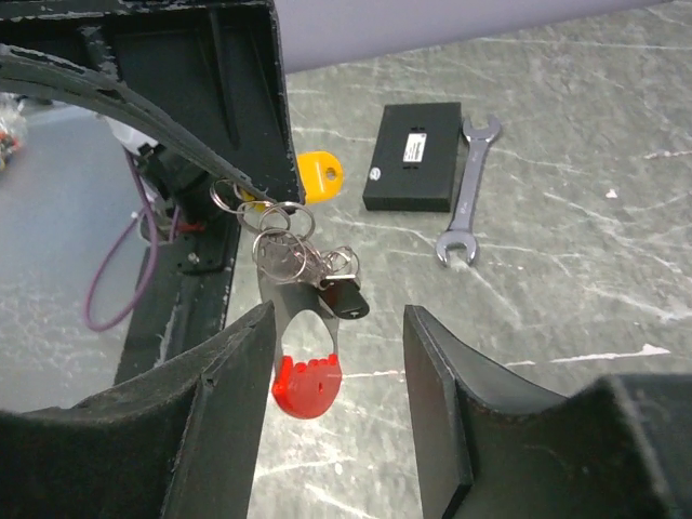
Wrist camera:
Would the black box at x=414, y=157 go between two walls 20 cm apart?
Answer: Yes.
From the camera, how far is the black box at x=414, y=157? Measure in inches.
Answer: 22.2 in.
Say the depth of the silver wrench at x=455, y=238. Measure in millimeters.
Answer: Approximately 510 mm.
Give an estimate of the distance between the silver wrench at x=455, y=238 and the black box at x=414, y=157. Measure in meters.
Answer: Straight line: 0.119 m.
